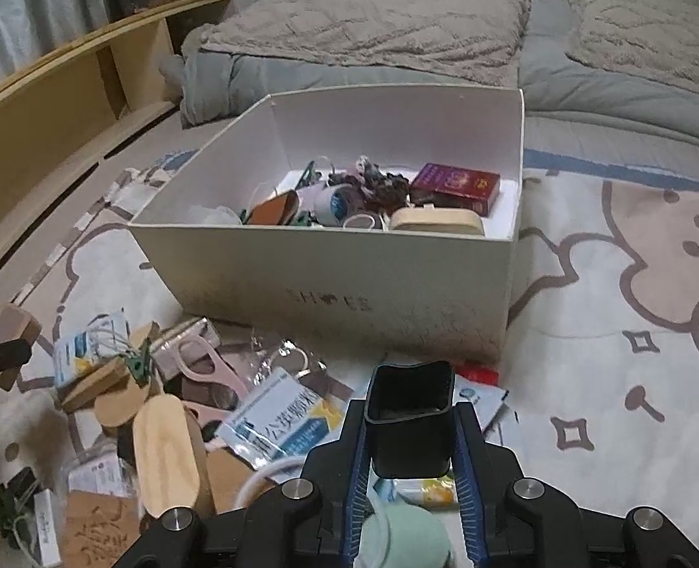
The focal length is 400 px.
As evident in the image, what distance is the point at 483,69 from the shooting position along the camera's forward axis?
0.638 meters

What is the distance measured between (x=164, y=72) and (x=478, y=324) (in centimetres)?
103.5

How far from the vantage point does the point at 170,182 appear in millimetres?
350

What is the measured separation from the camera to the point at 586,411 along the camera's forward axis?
0.223m

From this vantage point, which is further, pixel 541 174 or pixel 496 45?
pixel 496 45

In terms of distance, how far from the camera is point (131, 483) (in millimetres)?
244

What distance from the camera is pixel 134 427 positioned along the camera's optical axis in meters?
0.226

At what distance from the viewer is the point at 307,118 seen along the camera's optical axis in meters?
0.472

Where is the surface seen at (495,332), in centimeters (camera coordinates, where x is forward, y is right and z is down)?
(24.9, 9.6, 3.1)

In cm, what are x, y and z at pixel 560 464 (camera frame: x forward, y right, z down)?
(20.2, 12.6, 11.1)

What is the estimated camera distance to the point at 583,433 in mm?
213

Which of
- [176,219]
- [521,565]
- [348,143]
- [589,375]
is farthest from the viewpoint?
[348,143]

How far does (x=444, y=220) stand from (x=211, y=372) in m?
0.225

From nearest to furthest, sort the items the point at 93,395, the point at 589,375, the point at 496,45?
the point at 589,375
the point at 93,395
the point at 496,45

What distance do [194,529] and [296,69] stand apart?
2.739 ft

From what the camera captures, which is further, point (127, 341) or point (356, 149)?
point (356, 149)

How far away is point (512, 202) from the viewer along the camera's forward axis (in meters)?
0.400

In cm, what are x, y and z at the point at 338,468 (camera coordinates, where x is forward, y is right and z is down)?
(8.3, -0.3, 4.1)

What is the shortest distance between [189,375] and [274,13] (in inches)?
32.54

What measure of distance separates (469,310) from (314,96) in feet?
1.121

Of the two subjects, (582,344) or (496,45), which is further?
(496,45)

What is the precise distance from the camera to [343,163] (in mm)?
503

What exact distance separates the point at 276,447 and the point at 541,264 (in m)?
0.263
